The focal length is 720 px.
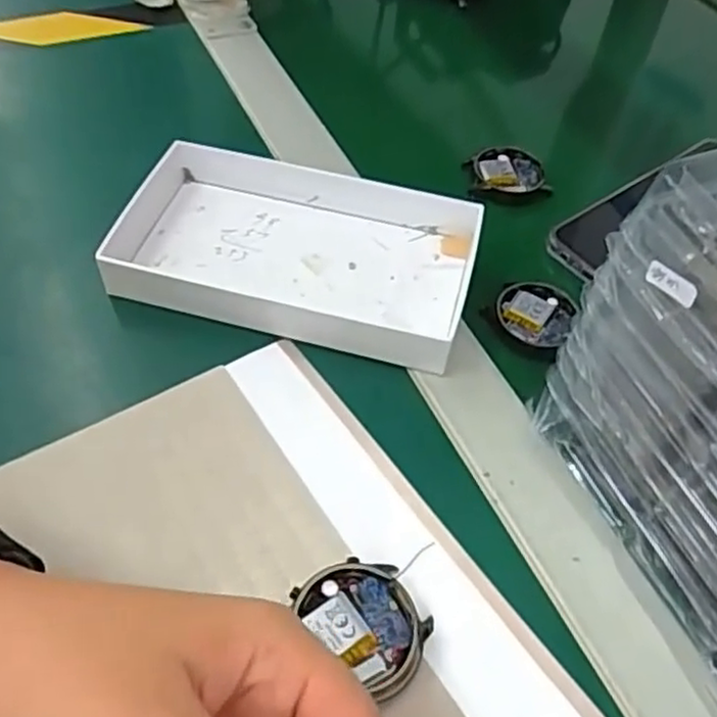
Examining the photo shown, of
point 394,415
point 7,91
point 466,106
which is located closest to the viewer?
point 394,415

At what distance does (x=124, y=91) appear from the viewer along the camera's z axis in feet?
1.76

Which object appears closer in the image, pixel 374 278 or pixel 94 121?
pixel 374 278

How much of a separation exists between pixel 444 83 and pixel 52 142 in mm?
417

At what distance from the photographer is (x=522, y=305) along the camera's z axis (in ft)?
1.26

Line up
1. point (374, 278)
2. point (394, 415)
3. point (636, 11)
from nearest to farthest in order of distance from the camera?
point (394, 415) < point (374, 278) < point (636, 11)

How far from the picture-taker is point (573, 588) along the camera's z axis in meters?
0.28

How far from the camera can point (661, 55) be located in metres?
0.73

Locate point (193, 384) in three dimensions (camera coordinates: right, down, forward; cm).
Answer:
(-7.5, 1.2, 32.9)

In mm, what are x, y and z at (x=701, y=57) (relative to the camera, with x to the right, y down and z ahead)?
(348, -305, 731)

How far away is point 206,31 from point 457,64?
32.4 centimetres

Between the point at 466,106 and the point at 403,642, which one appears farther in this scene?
the point at 466,106

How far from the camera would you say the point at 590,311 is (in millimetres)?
279

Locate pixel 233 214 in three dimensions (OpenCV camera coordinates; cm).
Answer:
(-7.0, -8.0, 40.0)

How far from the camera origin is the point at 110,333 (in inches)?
27.88

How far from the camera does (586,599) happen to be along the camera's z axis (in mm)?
283

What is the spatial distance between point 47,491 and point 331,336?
0.14 meters

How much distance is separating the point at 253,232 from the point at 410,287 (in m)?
0.09

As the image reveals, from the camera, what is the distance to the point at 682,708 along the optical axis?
0.26 meters

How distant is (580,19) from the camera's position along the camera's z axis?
747 millimetres

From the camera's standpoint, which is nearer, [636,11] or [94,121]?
[94,121]

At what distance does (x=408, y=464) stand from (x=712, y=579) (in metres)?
0.13
